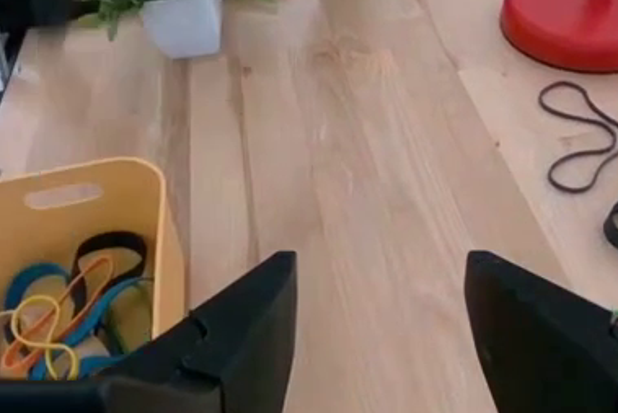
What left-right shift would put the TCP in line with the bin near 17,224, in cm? Left: 20.6 cm
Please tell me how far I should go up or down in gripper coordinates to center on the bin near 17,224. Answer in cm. Down: 8.5 cm
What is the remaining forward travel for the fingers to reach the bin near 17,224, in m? About 0.201 m
